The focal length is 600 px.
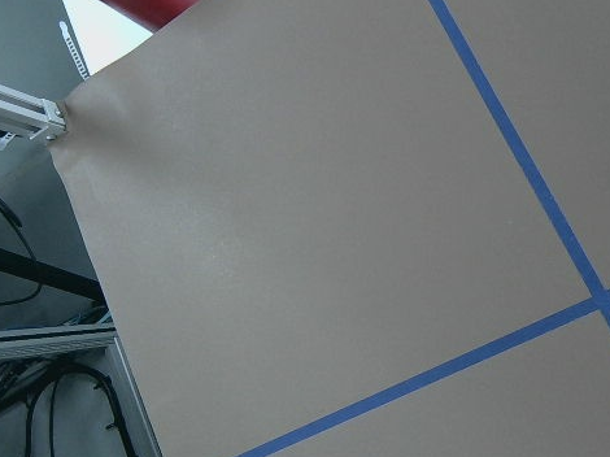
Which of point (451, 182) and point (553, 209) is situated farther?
point (451, 182)

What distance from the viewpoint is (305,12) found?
528 millimetres

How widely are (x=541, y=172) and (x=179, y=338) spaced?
336mm

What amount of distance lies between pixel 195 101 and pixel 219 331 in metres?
0.210

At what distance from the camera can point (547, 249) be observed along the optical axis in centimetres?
43.1

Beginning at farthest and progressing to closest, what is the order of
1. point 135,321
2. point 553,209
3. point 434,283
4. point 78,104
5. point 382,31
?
point 78,104
point 135,321
point 382,31
point 434,283
point 553,209

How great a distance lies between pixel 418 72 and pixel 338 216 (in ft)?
0.435

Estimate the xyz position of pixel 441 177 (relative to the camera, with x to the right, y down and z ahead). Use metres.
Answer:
(0.107, -0.040, 0.467)

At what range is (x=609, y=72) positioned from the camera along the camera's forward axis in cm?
42.5

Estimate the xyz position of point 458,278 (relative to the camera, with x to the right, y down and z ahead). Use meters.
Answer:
(0.117, 0.038, 0.454)

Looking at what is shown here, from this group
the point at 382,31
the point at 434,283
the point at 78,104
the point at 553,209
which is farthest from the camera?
the point at 78,104

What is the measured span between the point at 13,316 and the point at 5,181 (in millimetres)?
389

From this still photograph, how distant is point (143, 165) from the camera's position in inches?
22.71

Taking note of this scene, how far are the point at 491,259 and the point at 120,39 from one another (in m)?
0.488

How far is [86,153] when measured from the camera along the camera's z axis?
60.2 cm

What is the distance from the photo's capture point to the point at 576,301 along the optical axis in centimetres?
41.9

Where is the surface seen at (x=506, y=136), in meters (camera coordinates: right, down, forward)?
(0.152, -0.069, 0.450)

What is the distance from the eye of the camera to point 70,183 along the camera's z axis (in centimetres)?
60.5

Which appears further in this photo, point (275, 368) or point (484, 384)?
point (275, 368)

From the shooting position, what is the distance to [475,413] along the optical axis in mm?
440

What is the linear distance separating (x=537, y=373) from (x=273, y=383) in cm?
21.2

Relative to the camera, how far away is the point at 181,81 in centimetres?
57.1

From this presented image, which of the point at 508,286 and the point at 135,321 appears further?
the point at 135,321
